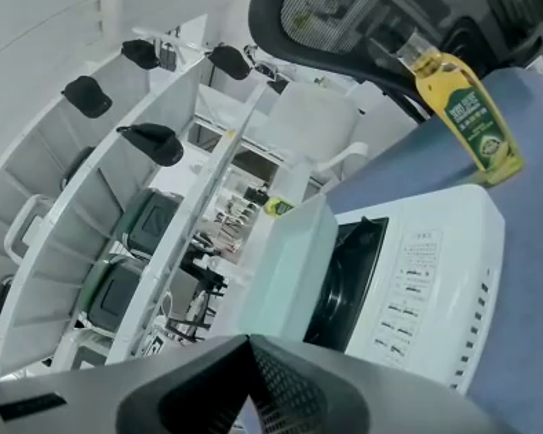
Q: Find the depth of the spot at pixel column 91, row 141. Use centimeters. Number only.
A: 103.2
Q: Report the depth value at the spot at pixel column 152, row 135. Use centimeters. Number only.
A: 69.2
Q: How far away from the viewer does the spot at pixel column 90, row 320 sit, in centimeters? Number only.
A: 54.2
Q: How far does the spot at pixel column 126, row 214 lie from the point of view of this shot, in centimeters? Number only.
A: 76.0
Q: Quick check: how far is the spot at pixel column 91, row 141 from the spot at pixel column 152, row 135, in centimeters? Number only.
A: 79.4
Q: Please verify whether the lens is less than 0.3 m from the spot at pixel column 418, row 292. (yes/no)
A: Yes
